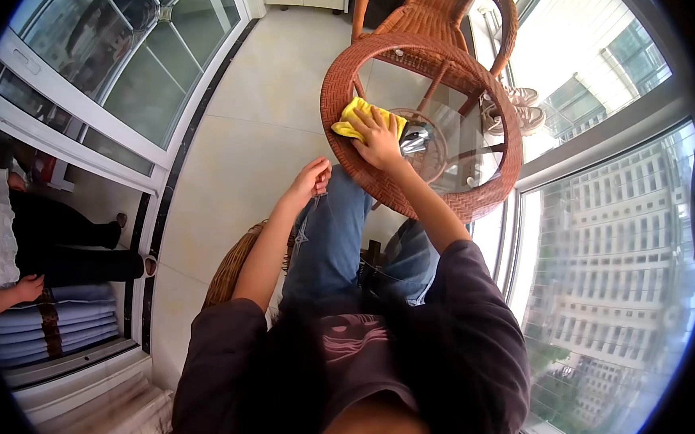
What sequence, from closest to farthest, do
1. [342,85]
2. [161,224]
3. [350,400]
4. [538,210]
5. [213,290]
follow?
[350,400] → [213,290] → [342,85] → [538,210] → [161,224]

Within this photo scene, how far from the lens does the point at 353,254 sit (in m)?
0.539

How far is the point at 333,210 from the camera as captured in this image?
51.1 cm

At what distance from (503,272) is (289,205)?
2.244 ft

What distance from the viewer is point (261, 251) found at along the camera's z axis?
1.202ft

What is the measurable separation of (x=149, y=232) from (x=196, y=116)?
25.08 inches

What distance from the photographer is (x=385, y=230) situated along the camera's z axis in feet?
4.198

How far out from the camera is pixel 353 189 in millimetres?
522

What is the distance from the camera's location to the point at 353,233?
532 mm

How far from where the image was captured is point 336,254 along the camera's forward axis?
51.8 cm

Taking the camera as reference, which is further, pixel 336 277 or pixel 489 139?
pixel 489 139

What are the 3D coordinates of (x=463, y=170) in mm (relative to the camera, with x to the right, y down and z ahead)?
(430, -168, 822)

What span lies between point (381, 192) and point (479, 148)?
1.745ft

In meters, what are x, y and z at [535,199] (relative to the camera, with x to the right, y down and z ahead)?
(0.723, -0.058, 0.734)

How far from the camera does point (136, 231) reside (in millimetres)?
918

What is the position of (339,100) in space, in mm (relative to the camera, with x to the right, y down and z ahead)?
(-15, -261, 509)

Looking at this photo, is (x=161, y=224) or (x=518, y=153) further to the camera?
(x=161, y=224)

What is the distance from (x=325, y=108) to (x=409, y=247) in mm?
368

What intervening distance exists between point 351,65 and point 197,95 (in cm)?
93.9

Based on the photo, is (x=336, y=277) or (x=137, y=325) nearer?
(x=336, y=277)

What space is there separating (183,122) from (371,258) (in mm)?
1108

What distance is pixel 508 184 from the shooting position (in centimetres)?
51.8

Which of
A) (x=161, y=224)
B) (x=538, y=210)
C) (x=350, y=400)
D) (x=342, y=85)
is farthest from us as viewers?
(x=161, y=224)
